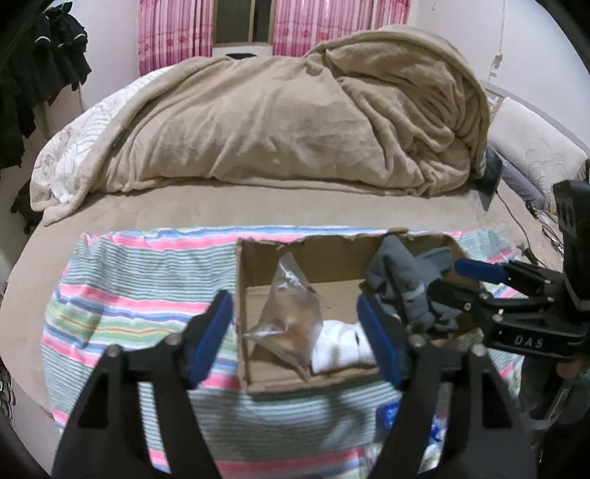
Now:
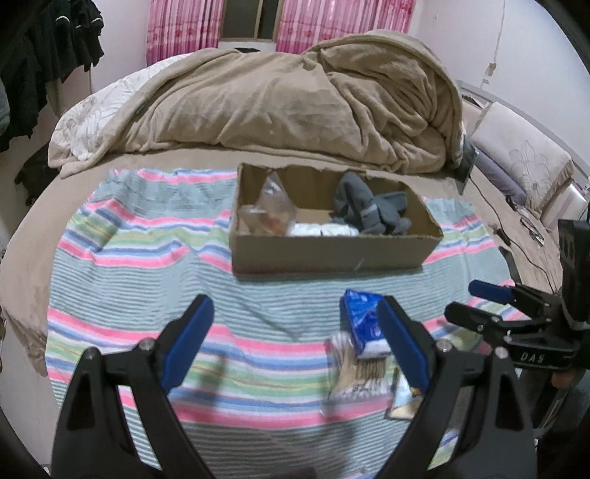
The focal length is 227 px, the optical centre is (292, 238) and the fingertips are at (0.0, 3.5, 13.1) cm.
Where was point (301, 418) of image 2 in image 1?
out of view
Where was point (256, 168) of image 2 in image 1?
[261, 246]
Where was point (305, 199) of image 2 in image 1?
[329, 271]
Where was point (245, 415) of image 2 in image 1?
out of view
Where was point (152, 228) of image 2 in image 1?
[140, 316]
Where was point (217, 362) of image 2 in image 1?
out of view
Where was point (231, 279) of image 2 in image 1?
[245, 401]
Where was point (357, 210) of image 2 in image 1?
[399, 290]
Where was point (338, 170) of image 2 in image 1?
[373, 234]
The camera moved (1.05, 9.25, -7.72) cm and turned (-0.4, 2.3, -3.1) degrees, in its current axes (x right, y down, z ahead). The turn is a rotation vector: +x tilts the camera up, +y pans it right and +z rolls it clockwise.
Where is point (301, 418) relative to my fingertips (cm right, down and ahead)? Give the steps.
Same point in image 1: out of view, so can't triangulate
Estimated depth ~ 15.4 cm
Right of the camera ~ 0.7 cm
Down from the camera ~ 16.0 cm
Offset = (right, down, depth) - fingertips = (0.7, 16.0, 15.4) - (0.0, 3.5, 13.1) = (0.7, 12.5, 2.3) cm
Would the fingertips close on that exact spot? no
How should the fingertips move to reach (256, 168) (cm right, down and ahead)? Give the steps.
Same point in image 1: (261, 246)
Lens distortion: small
With the camera's turn undone = (261, 246) rotated by (0.4, -2.3, 3.1) degrees = (251, 243)
Parallax in y = 243 - 168 = 75 px
Pixels from centre = 243 - 238 = 5 px
Depth = (focal length * move down - pixels from centre * move ahead) / parallax = (227 * 9.25 - 5 * (-7.72)) / 75 = (2099.75 - (-38.6)) / 75 = 2138.35 / 75 = 28.5 cm
Right of the camera ~ -4.8 cm
Down from the camera ~ -9.2 cm
Offset = (right, down, depth) - fingertips = (-4.8, -9.2, 28.5) - (0.0, 3.5, 13.1) = (-4.8, -12.7, 15.4) cm
Would the fingertips close on that exact spot? no
